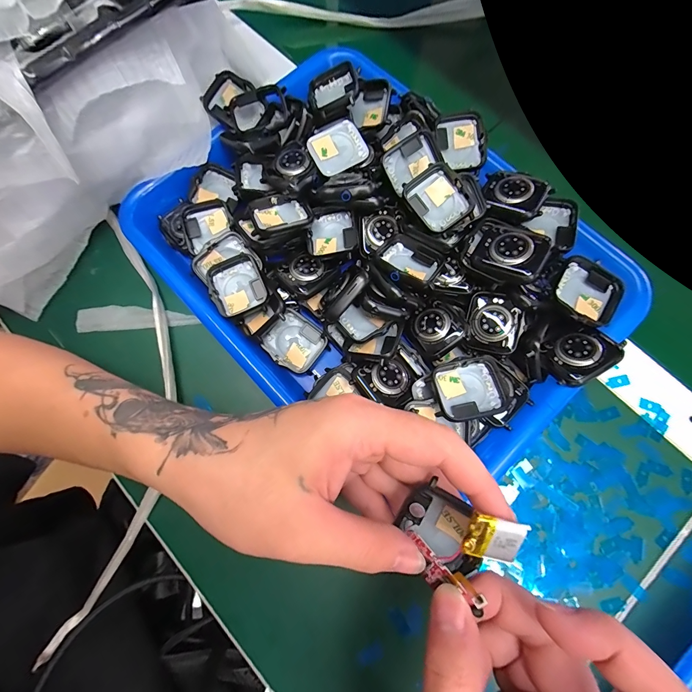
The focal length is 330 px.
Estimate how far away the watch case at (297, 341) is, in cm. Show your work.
Edge pixels: (271, 324), (316, 359)
Actual size ≈ 4.3 cm
Size in the image = sqrt((316 - 271)^2 + (359 - 324)^2) = 57 px
Distance = focal length * actual size / size in the image = 330 * 4.3 / 57 = 24.9 cm
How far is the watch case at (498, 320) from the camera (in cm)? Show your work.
Edge pixels: (495, 293), (495, 355)
Actual size ≈ 4.3 cm
Size in the image = 355 - 293 = 62 px
Distance = focal length * actual size / size in the image = 330 * 4.3 / 62 = 22.9 cm
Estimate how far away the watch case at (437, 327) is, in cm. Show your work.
Edge pixels: (415, 345), (461, 310)
Actual size ≈ 4.1 cm
Size in the image = sqrt((461 - 415)^2 + (345 - 310)^2) = 58 px
Distance = focal length * actual size / size in the image = 330 * 4.1 / 58 = 23.3 cm
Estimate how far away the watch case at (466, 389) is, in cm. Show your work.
Edge pixels: (439, 406), (508, 384)
Actual size ≈ 4.5 cm
Size in the image = sqrt((508 - 439)^2 + (406 - 384)^2) = 72 px
Distance = focal length * actual size / size in the image = 330 * 4.5 / 72 = 20.6 cm
